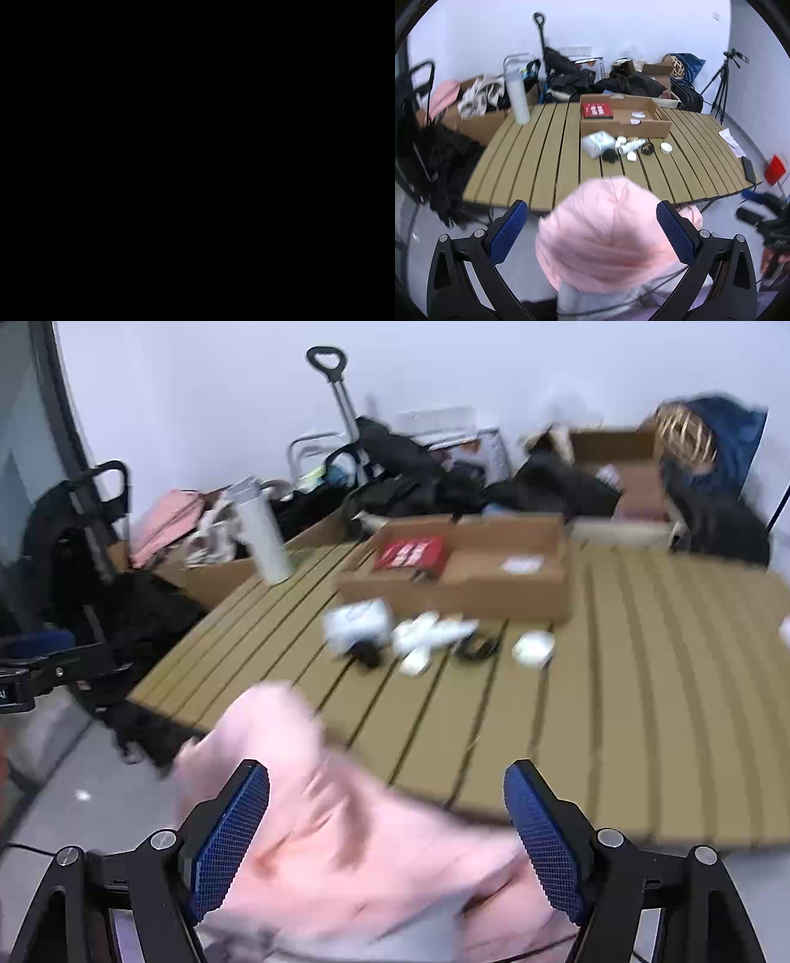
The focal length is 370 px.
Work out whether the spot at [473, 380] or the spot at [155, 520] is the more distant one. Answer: the spot at [155, 520]
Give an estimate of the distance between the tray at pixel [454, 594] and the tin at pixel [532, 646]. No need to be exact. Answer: about 12cm
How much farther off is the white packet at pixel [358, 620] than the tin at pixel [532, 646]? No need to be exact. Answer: about 7cm
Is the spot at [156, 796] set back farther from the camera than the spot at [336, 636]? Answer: yes
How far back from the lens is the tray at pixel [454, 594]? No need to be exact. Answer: about 46cm
